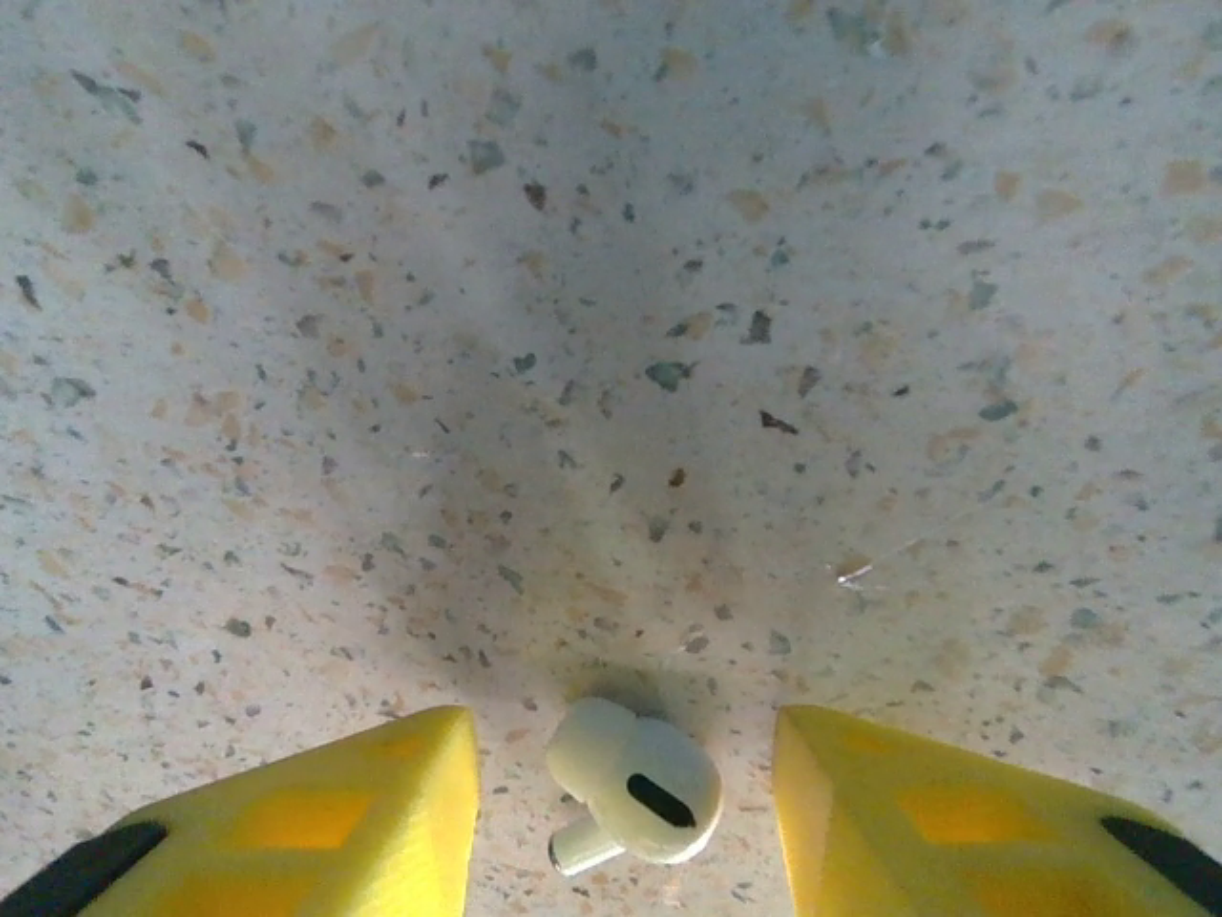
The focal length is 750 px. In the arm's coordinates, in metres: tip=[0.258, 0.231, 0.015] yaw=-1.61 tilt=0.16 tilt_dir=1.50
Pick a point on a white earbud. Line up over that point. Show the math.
White earbud: pixel (632, 786)
Where the gripper would land: (625, 744)
Error right in the picture ≈ 0.002 m
Error up in the picture ≈ -0.001 m
Picture right, in the arm's axes = (cos(yaw), sin(yaw)) = (cos(-1.61), sin(-1.61)) = (-0.039, -0.999)
Picture up, in the arm's axes = (-sin(yaw), cos(yaw)) = (0.999, -0.039)
Move = error right × picture right + error up × picture up = 0.002 × (-0.039, -0.999) + (-0.001) × (0.999, -0.039) = (-0.001, -0.002) m
Target = tip + move = (0.258, 0.231) + (-0.001, -0.002) = (0.257, 0.229) m
Length of the move = √((-0.001)² + (-0.002)²) = 0.002 m
Lined up before the move (within 0.02 m)? 0.002 < 0.02, so yes
